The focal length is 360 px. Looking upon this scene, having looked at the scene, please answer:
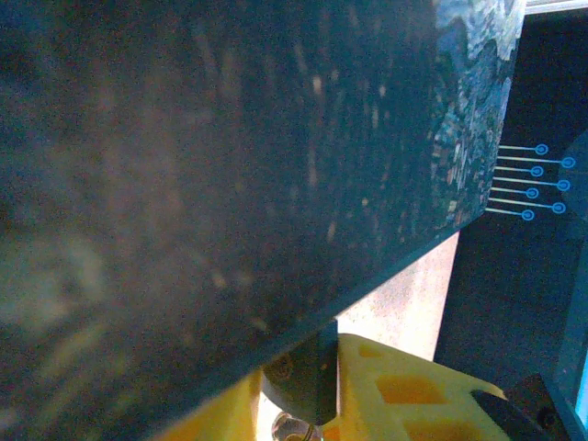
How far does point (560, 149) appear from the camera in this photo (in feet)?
1.873

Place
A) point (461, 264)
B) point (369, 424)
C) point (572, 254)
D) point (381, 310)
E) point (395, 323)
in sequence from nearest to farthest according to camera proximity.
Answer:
point (369, 424), point (381, 310), point (395, 323), point (572, 254), point (461, 264)

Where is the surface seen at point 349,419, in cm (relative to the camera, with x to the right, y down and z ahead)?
(1.0, 3.7, 6.6)

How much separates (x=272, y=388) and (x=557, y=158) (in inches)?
26.06

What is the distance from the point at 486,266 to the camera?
0.611m

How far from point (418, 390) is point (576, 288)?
0.631 meters

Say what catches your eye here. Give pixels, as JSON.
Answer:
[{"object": "box", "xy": [229, 164]}]

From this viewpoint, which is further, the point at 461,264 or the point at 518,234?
the point at 461,264

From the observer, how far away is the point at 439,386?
0.209 feet

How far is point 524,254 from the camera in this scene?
0.583 meters

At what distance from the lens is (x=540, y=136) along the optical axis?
0.587 metres

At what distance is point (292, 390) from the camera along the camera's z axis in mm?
86

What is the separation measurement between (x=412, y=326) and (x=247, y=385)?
0.379m

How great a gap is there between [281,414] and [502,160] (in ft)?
1.985

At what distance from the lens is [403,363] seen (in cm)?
7.2

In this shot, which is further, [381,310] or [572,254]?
[572,254]

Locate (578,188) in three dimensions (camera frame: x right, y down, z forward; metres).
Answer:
(0.445, -0.049, 0.553)

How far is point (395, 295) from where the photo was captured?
12.81 inches
